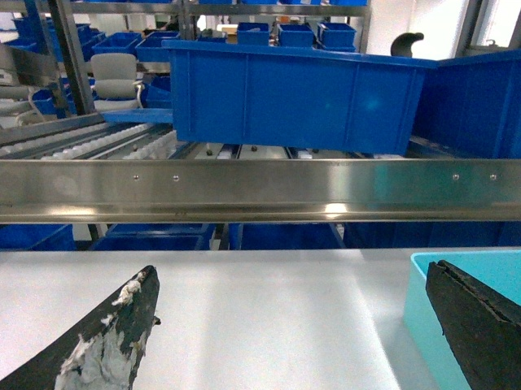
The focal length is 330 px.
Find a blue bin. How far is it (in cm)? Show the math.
Pixel: (259, 101)
Edge pixels: (172, 89), (416, 106)
Span in the image = √((416 − 172)² + (106 − 89)²) = 245 px
Real span ≈ 43.3 cm
Distance from the camera = focal length × real span ÷ span in the image = 330 × 43.3 ÷ 245 = 58.3 cm
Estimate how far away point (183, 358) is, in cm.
38.8
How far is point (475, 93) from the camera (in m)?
0.548
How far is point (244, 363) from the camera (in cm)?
38.3
